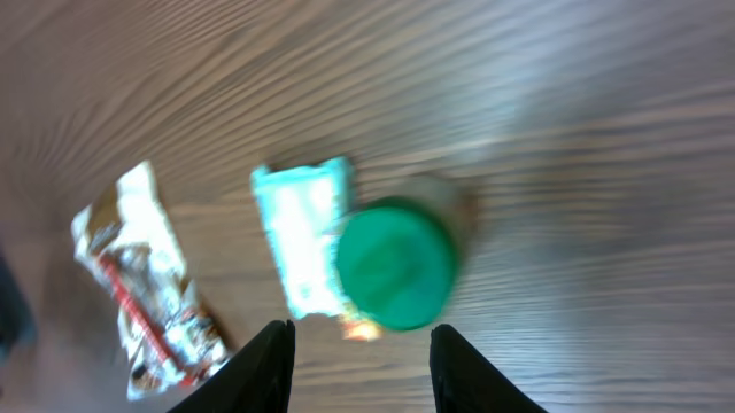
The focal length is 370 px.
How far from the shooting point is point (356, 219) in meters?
0.180

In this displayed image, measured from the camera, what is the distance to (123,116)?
355 millimetres

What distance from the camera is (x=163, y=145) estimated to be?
1.122 feet

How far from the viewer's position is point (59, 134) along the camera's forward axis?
1.334ft

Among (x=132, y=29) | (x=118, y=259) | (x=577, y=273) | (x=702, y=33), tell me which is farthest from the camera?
(x=118, y=259)

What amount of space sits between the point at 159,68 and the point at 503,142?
0.291 m

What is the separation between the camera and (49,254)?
0.484 metres

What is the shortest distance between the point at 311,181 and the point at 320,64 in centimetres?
8.2

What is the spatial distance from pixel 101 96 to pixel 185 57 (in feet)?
0.407

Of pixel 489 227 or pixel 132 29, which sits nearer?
pixel 489 227

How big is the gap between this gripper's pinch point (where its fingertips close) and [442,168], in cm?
16.6

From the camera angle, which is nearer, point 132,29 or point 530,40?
point 530,40

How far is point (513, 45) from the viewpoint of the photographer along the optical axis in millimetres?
207

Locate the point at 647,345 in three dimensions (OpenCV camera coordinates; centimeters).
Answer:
(16.7, 8.3, 21.8)

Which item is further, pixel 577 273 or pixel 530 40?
pixel 577 273

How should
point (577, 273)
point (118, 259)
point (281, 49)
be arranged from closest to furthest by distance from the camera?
1. point (577, 273)
2. point (281, 49)
3. point (118, 259)

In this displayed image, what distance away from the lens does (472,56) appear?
0.217 metres

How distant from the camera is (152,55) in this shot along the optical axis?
31.9 cm

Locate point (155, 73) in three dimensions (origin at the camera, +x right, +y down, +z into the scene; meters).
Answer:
(-0.182, -0.115, 0.323)

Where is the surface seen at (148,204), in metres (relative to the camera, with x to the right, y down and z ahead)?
(-0.207, 0.000, 0.356)

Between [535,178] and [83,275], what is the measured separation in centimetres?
52.6

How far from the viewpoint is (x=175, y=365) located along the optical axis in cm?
35.8

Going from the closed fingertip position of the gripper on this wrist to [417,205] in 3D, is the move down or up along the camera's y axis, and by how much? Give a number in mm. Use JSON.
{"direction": "up", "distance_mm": 34}

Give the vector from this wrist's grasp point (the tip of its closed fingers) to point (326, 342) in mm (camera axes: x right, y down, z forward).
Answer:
(-32, 84, 228)

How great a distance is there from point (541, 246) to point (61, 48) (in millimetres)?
470

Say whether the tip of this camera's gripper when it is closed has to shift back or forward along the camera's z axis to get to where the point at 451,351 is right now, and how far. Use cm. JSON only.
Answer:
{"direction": "back", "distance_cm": 1.9}

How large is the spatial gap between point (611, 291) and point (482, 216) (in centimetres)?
8.6
